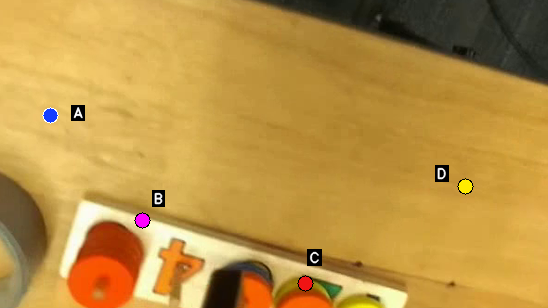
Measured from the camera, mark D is 43.2 cm away.
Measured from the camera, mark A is 40.0 cm away.
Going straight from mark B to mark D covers 20.3 cm.
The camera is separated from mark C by 42.7 cm.
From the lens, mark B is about 41.2 cm away.
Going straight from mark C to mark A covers 18.4 cm.
